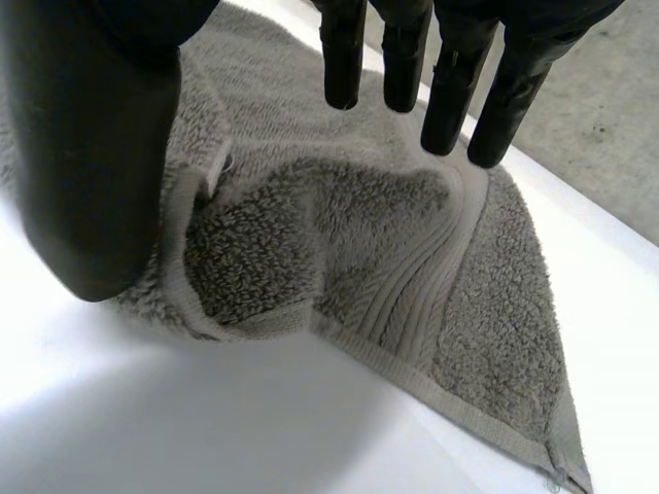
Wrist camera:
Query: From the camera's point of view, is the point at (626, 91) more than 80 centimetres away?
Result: No.
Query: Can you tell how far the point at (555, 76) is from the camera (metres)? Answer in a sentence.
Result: The camera sees the point at (555, 76) at a depth of 0.548 metres.
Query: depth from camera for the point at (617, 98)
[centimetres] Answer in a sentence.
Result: The point at (617, 98) has a depth from the camera of 51.1 centimetres.
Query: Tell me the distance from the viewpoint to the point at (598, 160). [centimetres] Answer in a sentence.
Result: From the lens, the point at (598, 160) is about 53.7 centimetres away.
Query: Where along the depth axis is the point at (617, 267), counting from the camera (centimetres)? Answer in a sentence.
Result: From where the picture was taken, the point at (617, 267) is about 36.3 centimetres away.
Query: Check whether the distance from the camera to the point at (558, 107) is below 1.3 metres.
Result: Yes.
